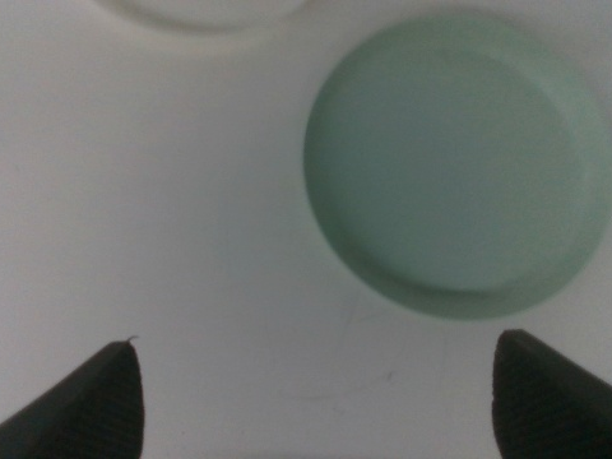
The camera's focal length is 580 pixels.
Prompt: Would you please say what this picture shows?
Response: A round, muted green dish sits on a pale surface, with part of a whitish round item at the top edge and two dark gripper fingers at the bottom corners.

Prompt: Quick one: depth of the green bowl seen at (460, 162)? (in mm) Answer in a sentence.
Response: The camera is 352 millimetres from the green bowl seen at (460, 162).

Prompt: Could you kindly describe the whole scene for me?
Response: The view looks down on a pale, lightly marked surface with a round, shallow-looking green dish towards the upper right. Part of a whitish item with a curved rim is cut off by the top edge. Two dark gripper fingers reach in from the lower left and lower right, and the picture is slightly blurry.

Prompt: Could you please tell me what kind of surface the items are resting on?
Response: A plain, whitish-grey flat surface.

